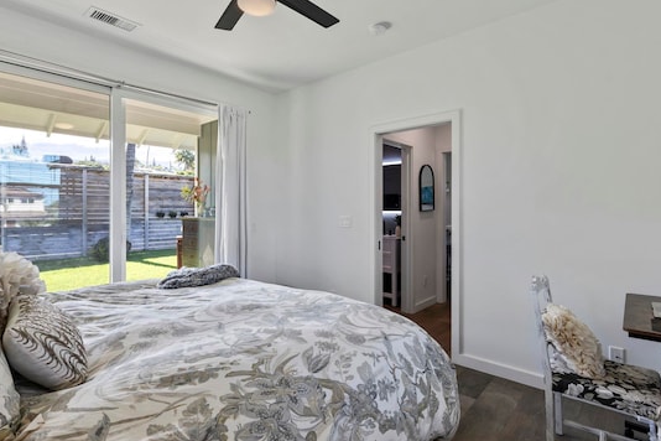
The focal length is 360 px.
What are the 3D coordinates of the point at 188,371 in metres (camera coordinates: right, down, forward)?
(-0.41, 0.43, 0.99)

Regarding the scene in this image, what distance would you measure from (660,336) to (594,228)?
1245 mm

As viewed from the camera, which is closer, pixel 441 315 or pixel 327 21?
pixel 327 21

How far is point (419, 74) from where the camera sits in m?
3.32

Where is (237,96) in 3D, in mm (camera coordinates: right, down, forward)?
(-1042, -1370, 3983)

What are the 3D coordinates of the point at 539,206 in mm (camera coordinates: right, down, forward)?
(1523, -100, 2703)

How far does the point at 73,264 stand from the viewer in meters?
2.91

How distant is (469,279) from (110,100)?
3.41 metres

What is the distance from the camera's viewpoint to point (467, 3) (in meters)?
2.65

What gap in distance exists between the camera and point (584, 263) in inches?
99.4

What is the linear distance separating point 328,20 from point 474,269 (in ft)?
7.07

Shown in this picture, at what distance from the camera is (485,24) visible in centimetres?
293

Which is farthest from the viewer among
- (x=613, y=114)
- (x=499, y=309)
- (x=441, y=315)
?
(x=441, y=315)

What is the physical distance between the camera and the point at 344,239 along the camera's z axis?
390 centimetres

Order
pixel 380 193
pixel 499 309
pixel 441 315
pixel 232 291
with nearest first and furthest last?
pixel 232 291, pixel 499 309, pixel 380 193, pixel 441 315

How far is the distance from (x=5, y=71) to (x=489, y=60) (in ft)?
11.9

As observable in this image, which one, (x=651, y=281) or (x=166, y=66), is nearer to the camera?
(x=651, y=281)

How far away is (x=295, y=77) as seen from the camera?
13.0 feet

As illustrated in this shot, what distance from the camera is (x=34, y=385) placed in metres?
0.95

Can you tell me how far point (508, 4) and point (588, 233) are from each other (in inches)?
67.4

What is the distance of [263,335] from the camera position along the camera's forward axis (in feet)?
4.25

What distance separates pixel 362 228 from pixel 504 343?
5.39ft

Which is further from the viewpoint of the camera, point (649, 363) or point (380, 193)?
point (380, 193)
